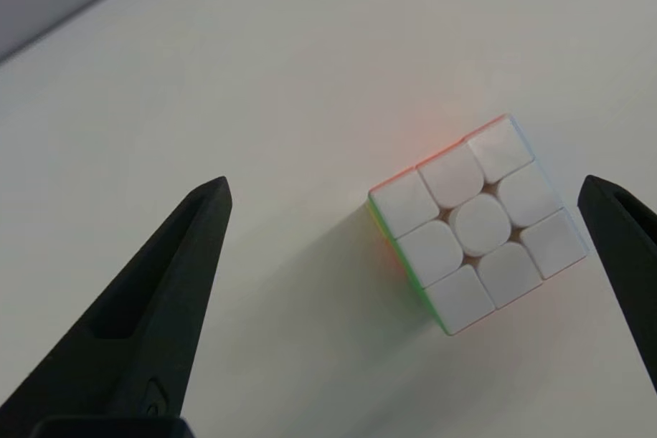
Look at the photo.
How far does the small white-topped puzzle cube lie from the point of view of this shot? Roughly is fine.
=> 6 inches
What does the small white-topped puzzle cube measure across? Roughly is fine.
=> 2 inches
